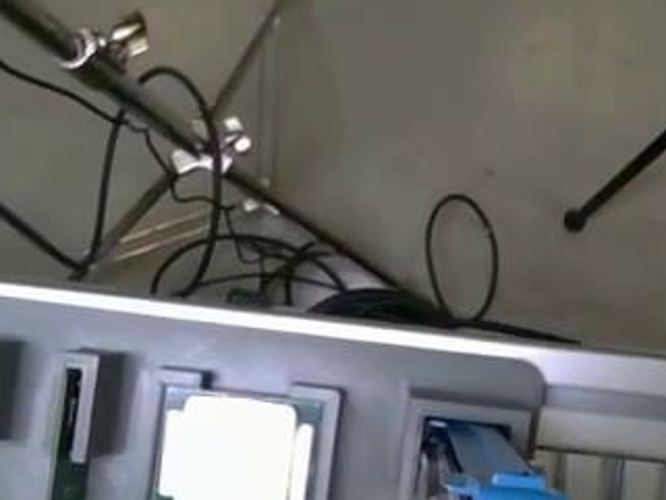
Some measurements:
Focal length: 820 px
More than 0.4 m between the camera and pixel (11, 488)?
No.

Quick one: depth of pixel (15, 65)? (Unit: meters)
1.236 m.

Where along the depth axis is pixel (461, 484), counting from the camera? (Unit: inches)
6.3 in.

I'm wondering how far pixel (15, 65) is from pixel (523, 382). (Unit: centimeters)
112.2 cm.

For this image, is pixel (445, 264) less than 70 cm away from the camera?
No.

